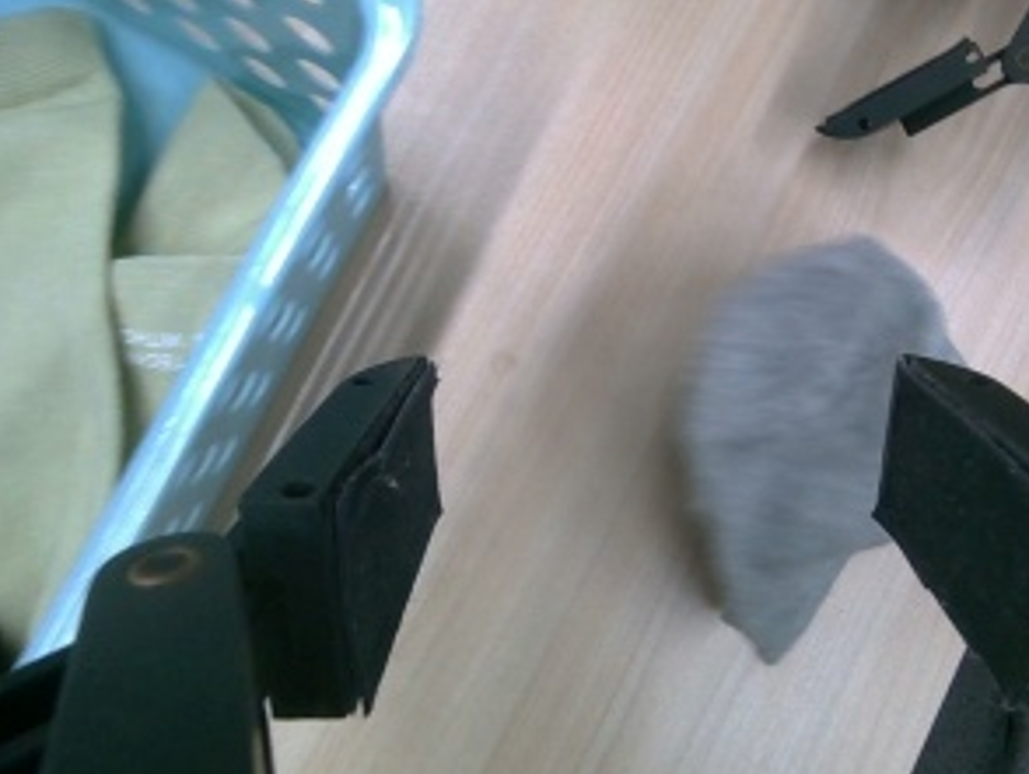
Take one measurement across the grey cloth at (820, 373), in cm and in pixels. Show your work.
True span ≈ 10.6 cm
Edges: (721, 614), (875, 241)
Span in pixels = √((875 - 721)² + (614 - 241)²) = 404 px
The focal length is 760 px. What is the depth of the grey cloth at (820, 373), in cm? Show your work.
Depth = focal length × true span / span in pixels = 760 × 10.6 / 404 = 19.9 cm
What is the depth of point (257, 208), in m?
0.16
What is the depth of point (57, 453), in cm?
15.3
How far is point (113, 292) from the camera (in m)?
0.14
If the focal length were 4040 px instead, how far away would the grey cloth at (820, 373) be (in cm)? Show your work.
Depth = focal length × true span / span in pixels = 4040 × 10.6 / 404 = 106.0 cm
